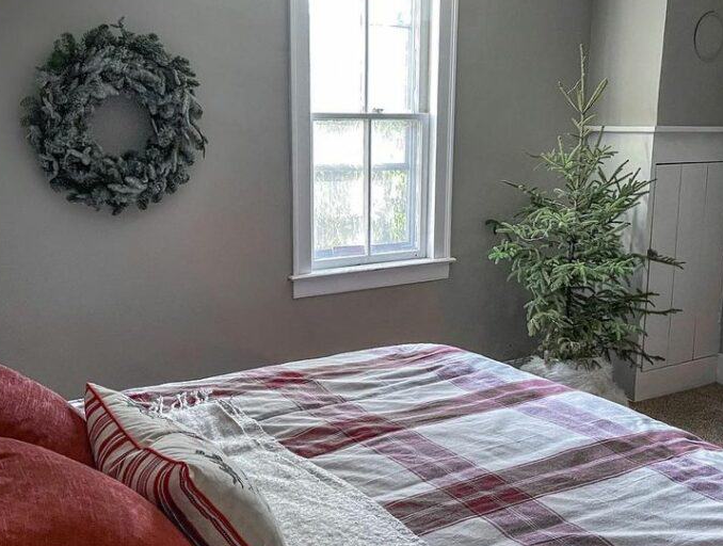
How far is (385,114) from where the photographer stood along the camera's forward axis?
377cm

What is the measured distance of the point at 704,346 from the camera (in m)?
4.52

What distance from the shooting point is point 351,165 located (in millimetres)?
3740

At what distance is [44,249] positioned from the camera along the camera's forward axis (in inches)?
120

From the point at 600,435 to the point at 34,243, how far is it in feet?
7.04

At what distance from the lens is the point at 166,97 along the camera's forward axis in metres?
3.09

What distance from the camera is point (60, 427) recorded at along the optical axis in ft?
4.72

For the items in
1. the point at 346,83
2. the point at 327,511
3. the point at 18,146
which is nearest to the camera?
the point at 327,511

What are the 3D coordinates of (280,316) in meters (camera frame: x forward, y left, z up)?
(3.60, 0.35, -0.19)

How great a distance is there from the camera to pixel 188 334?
3.39 meters

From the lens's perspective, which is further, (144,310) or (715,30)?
(715,30)

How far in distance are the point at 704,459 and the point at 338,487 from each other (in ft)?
2.71

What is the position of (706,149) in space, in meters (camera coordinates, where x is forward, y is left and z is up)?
(4.27, -1.80, 0.64)

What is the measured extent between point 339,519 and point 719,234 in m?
3.64

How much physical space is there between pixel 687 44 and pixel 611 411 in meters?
2.66

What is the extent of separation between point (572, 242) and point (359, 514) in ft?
8.53

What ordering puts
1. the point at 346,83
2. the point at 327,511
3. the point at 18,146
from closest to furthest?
1. the point at 327,511
2. the point at 18,146
3. the point at 346,83

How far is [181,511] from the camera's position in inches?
47.4

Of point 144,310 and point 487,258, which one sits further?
point 487,258

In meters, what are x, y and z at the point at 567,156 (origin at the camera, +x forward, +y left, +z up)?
(3.94, -0.99, 0.56)

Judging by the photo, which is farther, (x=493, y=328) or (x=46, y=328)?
(x=493, y=328)

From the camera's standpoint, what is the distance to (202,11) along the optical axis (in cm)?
323

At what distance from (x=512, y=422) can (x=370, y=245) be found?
1.97m
